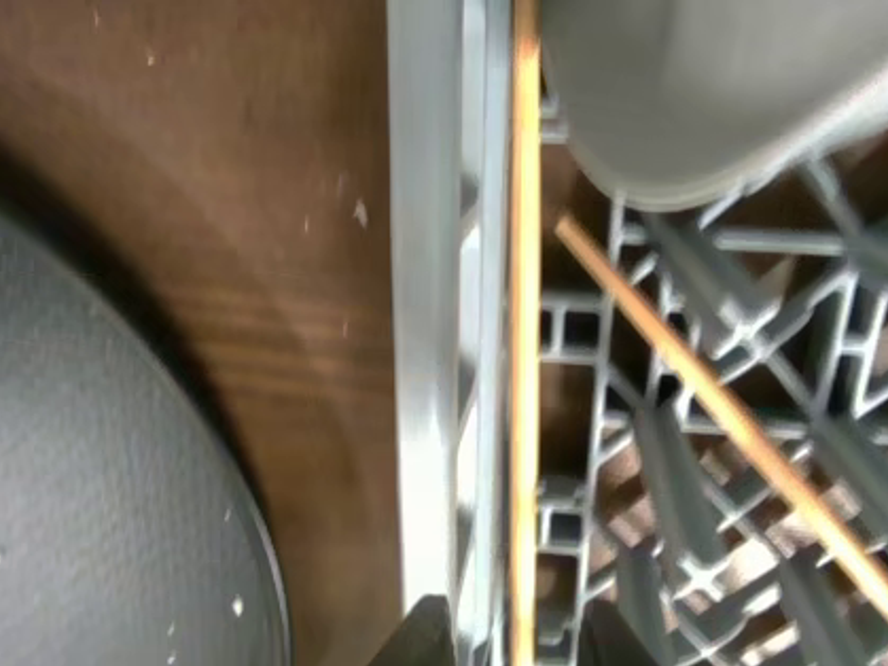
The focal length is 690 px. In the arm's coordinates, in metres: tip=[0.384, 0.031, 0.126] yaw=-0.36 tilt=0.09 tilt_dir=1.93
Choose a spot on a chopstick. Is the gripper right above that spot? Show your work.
Chopstick: pixel (727, 410)
Where the gripper would land: (528, 361)
Offset right in the picture: about 0.056 m
Offset up in the picture: about -0.010 m
Picture right, in the arm's axes = (cos(yaw), sin(yaw)) = (cos(-0.36), sin(-0.36)) = (0.936, -0.352)
Picture up, in the arm's axes = (-sin(yaw), cos(yaw)) = (0.352, 0.936)
Move = offset right * picture right + offset up * picture up = 0.056 * (0.936, -0.352) + (-0.010) * (0.352, 0.936) = (0.049, -0.029) m
Target = tip + move = (0.384, 0.031) + (0.049, -0.029) = (0.433, 0.002) m
Length of the move = sqrt(0.049^2 + (-0.029)^2) = 0.057 m
Lined up (within 0.02 m)? 0.057 >= 0.02, so no
